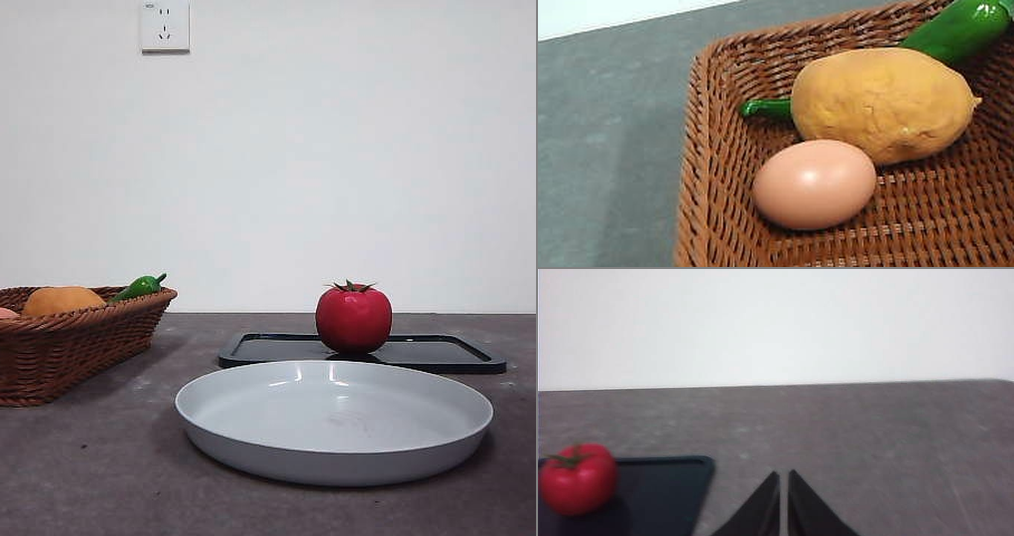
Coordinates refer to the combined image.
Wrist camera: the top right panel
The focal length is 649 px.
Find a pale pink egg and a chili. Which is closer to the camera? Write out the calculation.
Pale pink egg: pixel (815, 184), depth ≈ 30.1 cm
Chili: pixel (958, 26), depth ≈ 36.7 cm
Compare the depths: 30.1 < 36.7
Answer: pale pink egg
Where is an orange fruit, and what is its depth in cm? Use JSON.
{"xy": [883, 103], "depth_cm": 32.4}
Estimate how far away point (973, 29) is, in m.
0.363
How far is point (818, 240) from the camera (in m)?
0.317
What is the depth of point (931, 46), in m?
0.378
